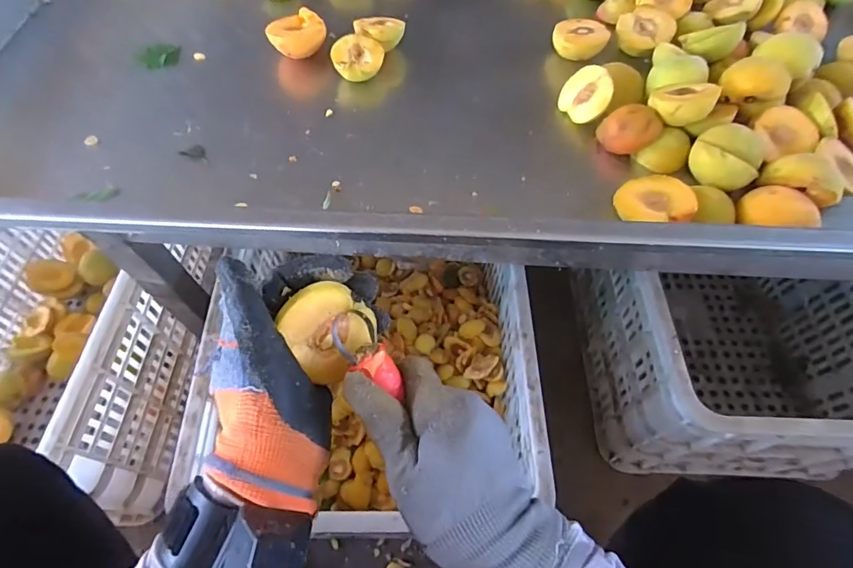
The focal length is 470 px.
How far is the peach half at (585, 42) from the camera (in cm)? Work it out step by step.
Edges: (551, 37), (610, 37)
Actual span ≈ 7.2 cm
Apparent span = 610 − 551 = 59 px
Distance = focal length × actual span / apparent span = 470 × 7.2 / 59 = 57.4 cm
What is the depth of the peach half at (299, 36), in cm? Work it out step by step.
Edges: (273, 47), (324, 23)
Actual span ≈ 7.1 cm
Apparent span = √((324 − 273)² + (47 − 23)²) = 56 px
Distance = focal length × actual span / apparent span = 470 × 7.1 / 56 = 59.6 cm
